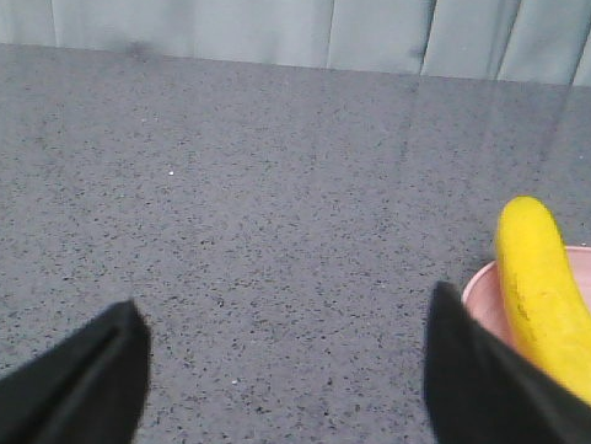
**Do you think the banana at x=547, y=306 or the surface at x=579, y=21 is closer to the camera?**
the banana at x=547, y=306

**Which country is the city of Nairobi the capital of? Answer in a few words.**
It's Kenya's capital

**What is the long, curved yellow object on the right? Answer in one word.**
Banana

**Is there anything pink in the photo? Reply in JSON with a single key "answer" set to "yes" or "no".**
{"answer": "yes"}

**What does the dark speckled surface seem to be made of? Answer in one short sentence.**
It seems to be made of stone, or something made to look like it.

